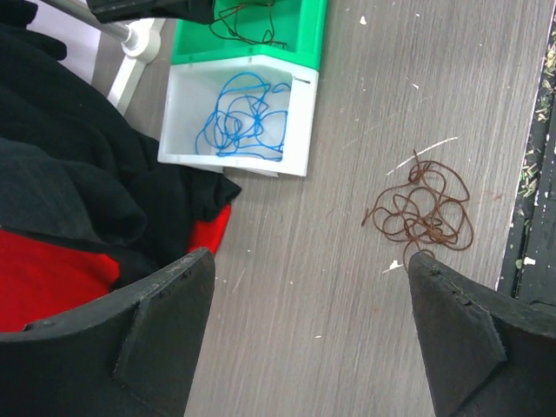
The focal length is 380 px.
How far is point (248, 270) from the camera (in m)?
0.48
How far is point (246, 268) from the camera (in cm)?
47.9
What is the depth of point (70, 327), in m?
0.07
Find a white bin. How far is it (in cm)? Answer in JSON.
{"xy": [197, 80], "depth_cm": 46.6}
